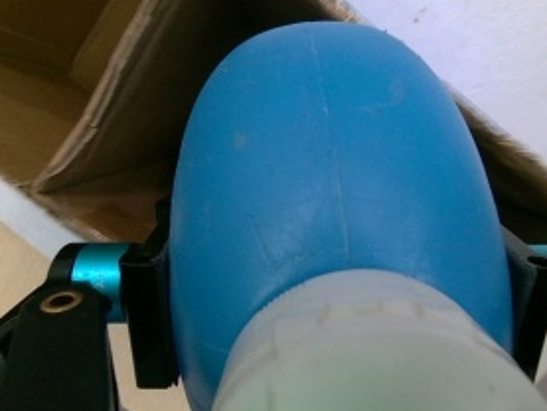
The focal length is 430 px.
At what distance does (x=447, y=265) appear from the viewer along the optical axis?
0.245ft

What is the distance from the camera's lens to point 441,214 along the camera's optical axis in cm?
7.7

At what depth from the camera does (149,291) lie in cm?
8.3

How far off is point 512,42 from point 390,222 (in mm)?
251

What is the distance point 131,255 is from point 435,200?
5.9cm

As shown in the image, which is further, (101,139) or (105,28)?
(105,28)

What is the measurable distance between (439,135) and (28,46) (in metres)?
0.239

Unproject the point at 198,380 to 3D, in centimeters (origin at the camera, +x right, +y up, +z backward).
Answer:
(-1.4, -3.2, -7.8)

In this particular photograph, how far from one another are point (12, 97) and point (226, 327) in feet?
0.549

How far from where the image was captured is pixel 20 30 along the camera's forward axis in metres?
0.226

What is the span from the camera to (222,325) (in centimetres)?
7.4

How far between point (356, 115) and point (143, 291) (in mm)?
53

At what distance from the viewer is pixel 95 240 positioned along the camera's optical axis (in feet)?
0.423

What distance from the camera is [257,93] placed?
8.5 cm

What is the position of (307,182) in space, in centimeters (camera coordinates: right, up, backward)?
(0.6, 0.4, -7.7)

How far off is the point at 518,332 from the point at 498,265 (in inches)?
0.59

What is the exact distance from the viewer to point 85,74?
0.921 ft

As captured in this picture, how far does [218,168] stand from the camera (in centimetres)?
8.2

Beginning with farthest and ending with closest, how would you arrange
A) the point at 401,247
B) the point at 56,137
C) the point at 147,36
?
the point at 56,137 > the point at 147,36 > the point at 401,247

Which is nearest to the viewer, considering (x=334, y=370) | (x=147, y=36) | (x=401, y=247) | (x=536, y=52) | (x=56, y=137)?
(x=334, y=370)

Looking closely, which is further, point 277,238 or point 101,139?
point 101,139

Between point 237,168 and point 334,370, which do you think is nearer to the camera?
point 334,370

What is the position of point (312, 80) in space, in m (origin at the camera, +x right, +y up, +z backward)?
(0.008, 0.025, -0.084)
